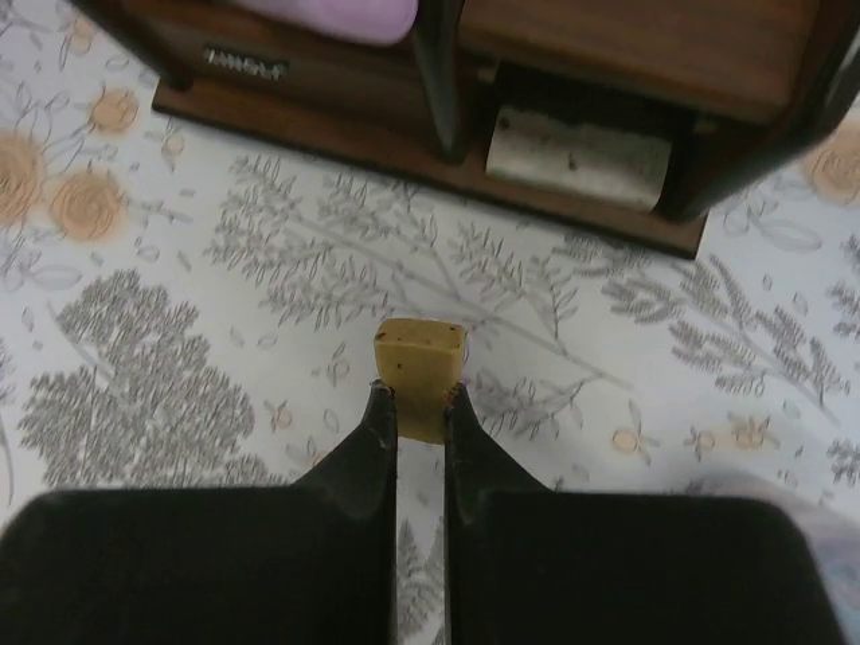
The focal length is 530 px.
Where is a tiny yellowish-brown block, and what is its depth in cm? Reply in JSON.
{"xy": [419, 352], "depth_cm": 13.2}
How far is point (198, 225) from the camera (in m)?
0.204
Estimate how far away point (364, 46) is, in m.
0.135
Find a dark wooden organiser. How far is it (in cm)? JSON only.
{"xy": [747, 81], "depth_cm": 10.1}
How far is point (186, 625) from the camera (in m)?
0.029
